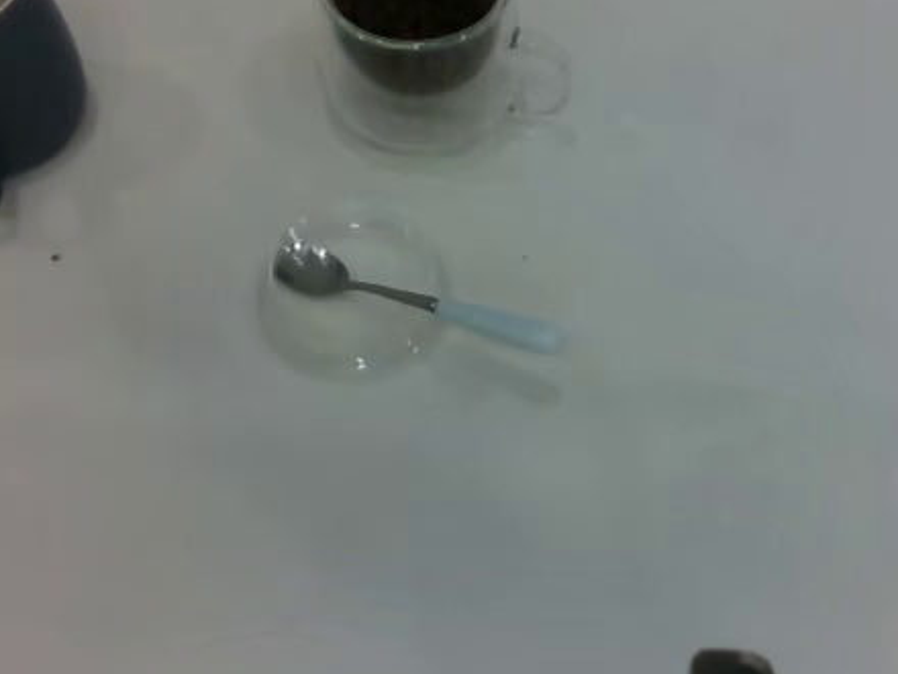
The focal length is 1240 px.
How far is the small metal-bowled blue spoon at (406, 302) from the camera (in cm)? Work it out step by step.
Actual size ~ 13.2 cm
Opposite edges: (275, 255), (546, 352)
Size in pixels = sqrt((546 - 275)**2 + (352 - 255)**2) = 288 px
Depth = focal length * actual size / size in pixels = 1240 * 13.2 / 288 = 56.8 cm
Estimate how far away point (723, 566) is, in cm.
50.2
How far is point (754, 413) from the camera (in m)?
0.541
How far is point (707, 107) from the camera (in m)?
0.634
